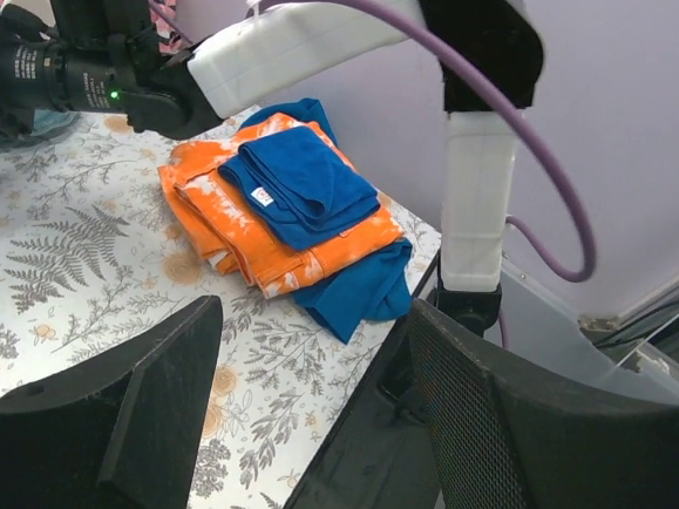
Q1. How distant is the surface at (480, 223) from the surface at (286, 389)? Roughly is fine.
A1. 0.25 metres

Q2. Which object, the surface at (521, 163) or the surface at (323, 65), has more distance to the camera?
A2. the surface at (521, 163)

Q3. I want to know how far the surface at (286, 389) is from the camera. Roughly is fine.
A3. 0.47 metres

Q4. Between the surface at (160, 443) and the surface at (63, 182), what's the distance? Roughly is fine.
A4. 0.53 metres

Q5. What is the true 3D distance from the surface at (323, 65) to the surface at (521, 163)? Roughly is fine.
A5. 0.46 metres

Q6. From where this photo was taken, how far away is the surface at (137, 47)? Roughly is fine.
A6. 0.36 metres

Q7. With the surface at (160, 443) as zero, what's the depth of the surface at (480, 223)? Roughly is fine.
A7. 0.32 metres

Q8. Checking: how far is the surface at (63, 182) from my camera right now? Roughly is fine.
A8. 0.52 metres

